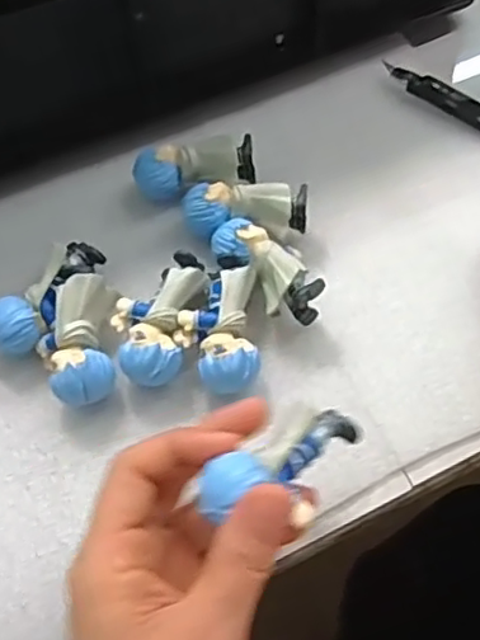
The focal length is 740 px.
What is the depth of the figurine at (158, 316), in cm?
34.7
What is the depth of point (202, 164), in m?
0.378
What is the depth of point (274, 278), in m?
0.343
